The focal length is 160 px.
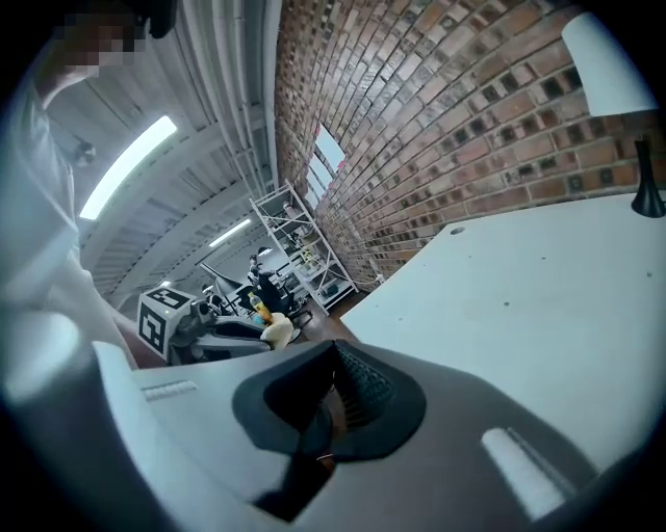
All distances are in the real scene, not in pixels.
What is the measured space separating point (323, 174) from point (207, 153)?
1627mm

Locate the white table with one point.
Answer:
(521, 301)

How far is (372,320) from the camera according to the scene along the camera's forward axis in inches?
14.40

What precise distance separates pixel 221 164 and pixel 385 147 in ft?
9.16

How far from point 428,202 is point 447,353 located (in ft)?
2.16

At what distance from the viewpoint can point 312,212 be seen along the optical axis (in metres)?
2.07

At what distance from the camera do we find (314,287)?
2562 mm

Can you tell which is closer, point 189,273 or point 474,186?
point 474,186

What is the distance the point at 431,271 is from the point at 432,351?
0.25 metres

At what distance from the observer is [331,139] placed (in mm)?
870

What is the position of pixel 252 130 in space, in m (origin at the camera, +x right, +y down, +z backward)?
(-1.056, -1.724, -1.505)

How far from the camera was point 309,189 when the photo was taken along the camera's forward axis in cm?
168.0

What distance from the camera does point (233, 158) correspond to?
1.64m

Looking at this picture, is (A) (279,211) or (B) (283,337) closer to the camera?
(B) (283,337)

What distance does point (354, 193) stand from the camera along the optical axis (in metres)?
1.06

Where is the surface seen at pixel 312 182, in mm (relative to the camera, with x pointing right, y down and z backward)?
(-230, -853, -1503)

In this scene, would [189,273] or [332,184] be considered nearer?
[332,184]

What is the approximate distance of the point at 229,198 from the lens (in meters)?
2.79
